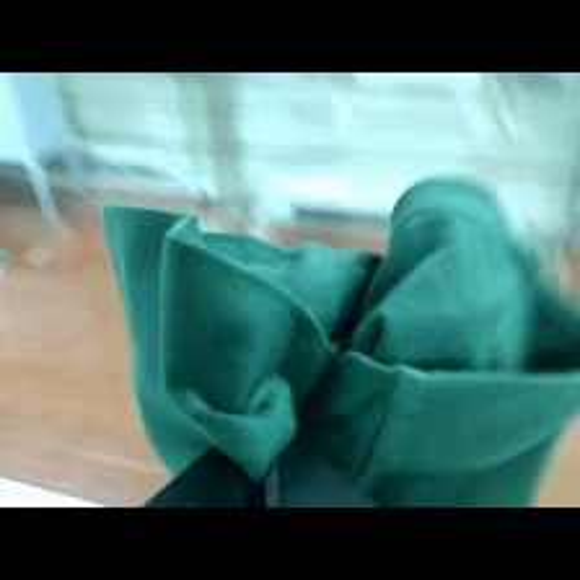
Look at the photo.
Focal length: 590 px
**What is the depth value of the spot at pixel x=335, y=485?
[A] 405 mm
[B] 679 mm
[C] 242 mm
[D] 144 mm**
D

